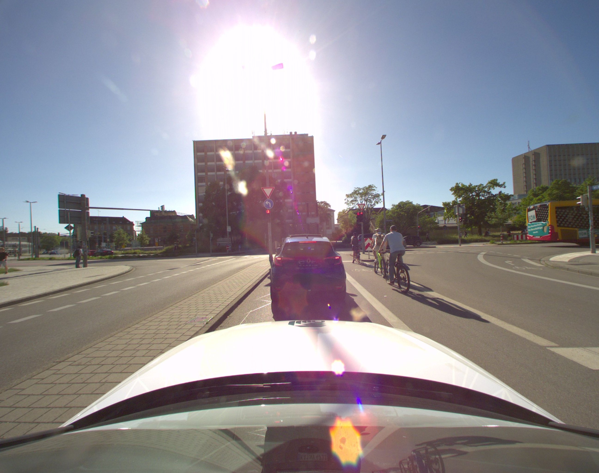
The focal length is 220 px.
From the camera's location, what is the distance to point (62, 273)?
14.6 metres

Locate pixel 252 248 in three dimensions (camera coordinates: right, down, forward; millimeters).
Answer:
(-11720, 2921, 51114)

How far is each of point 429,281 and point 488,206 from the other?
46574mm

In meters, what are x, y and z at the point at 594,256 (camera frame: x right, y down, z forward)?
(13.89, 0.99, 10.69)

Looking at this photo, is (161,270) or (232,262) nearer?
(161,270)

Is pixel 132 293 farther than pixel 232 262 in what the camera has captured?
No

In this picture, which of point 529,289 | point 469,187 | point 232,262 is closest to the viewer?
point 529,289

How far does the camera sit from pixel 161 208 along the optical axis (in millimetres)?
27013

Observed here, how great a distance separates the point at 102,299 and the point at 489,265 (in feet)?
48.7

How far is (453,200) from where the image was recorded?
47611mm

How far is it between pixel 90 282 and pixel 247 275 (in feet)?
23.5

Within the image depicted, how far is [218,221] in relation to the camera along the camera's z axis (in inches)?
2181

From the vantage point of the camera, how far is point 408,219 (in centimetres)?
4065

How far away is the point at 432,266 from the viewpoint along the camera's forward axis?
10518mm

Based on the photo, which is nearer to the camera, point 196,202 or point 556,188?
point 556,188

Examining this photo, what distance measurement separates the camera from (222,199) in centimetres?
5008

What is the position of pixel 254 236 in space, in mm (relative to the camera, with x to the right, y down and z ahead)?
(-11497, 203, 51855)

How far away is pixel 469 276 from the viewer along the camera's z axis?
795 centimetres

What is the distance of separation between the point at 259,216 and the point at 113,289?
44319 millimetres

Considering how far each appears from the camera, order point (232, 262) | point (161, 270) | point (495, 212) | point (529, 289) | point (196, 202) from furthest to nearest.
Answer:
point (196, 202), point (495, 212), point (232, 262), point (161, 270), point (529, 289)

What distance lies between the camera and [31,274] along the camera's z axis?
1522cm

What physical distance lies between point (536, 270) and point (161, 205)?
105 feet

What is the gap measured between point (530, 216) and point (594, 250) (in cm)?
600
